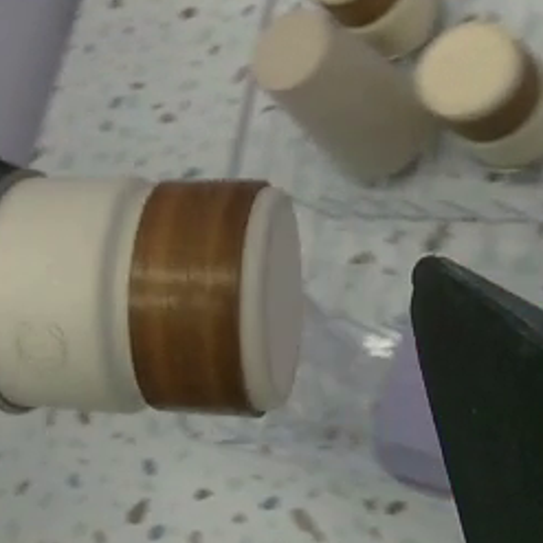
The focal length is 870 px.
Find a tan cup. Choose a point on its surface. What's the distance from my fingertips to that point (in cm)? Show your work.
Where the fingertips would meet: at (160, 278), depth ≈ 14.9 cm
Tan cup: at (119, 293), depth ≈ 24.1 cm
Forward = object depth − fingertip depth = 24.1 − 14.9 = 9.2 cm
Right of the fingertips ≈ -1.2 cm
Down from the fingertips ≈ 1.5 cm
Total distance = √(forward² + right² + down²) = √(9.2² + (-1.2)² + 1.5²) = 9.4 cm
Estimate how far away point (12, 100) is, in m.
0.976
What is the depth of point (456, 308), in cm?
12.7
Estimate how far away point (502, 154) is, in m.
0.550
